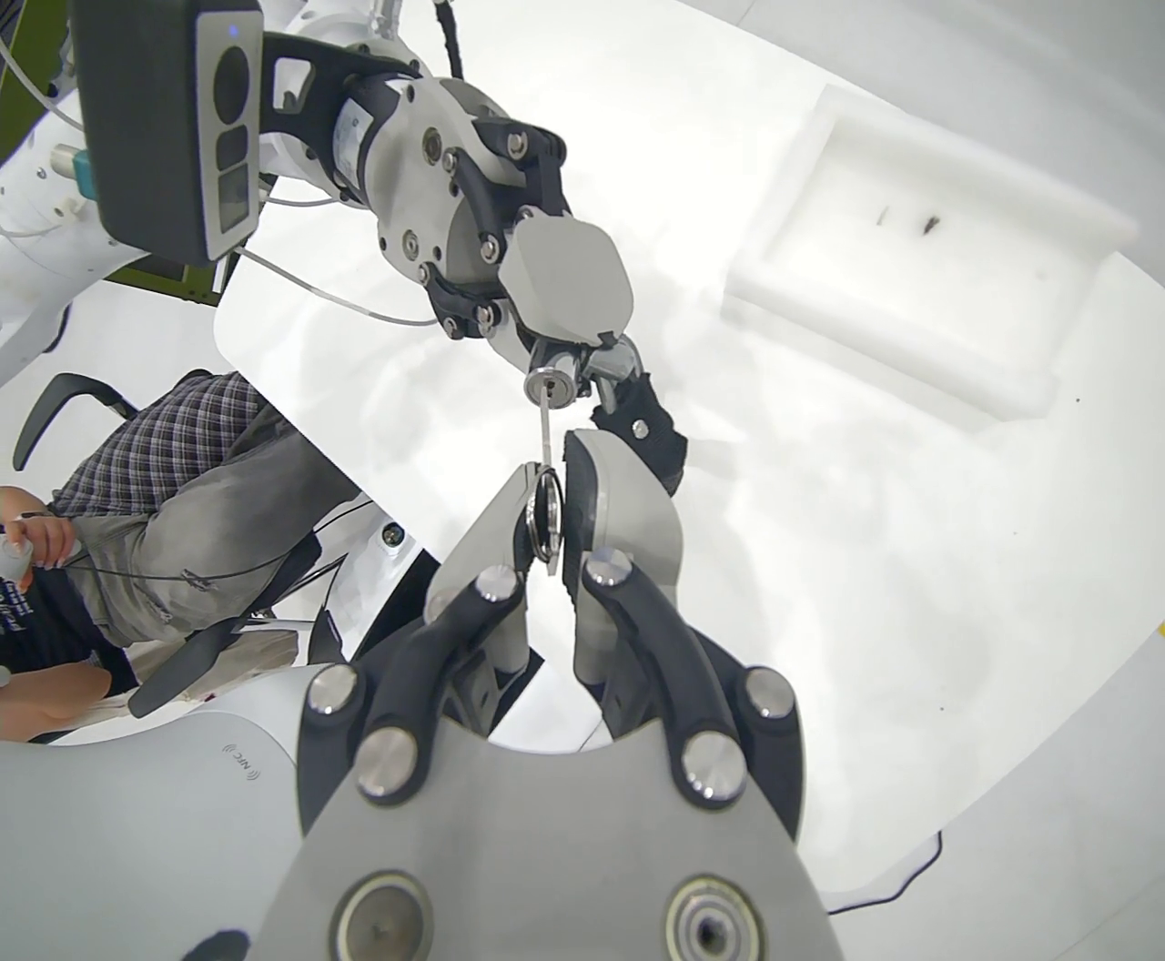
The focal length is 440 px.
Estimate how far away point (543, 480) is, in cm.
11.7
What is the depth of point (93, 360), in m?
1.52
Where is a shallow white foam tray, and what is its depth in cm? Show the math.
Pixel: (896, 238)
Edge pixels: (882, 362), (982, 146)
Span in the image = sqrt((982 - 882)^2 + (362 - 146)^2) = 238 px
Physical span: about 17.2 cm
Depth = focal length * physical span / span in the image = 440 * 17.2 / 238 = 31.8 cm
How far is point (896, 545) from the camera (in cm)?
36.3
